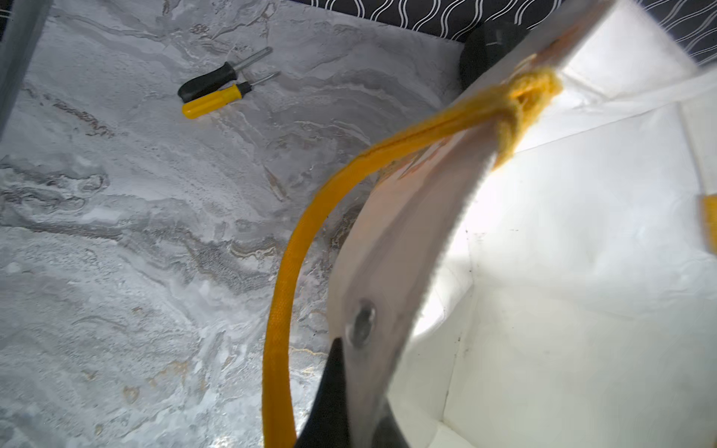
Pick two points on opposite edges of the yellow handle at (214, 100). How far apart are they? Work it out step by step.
Actual size: about 7.4 cm
Opposite edges: (183, 113), (239, 91)
Apparent size = sqrt((239 - 183)^2 + (113 - 91)^2) = 60 px
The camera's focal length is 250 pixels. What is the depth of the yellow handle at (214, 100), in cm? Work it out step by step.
Depth = focal length * actual size / apparent size = 250 * 7.4 / 60 = 30.8 cm
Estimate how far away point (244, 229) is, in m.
0.310
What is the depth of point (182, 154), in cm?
31.4
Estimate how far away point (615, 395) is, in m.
0.214
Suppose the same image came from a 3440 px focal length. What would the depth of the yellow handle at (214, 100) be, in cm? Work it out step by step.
Depth = focal length * actual size / apparent size = 3440 * 7.4 / 60 = 424.3 cm
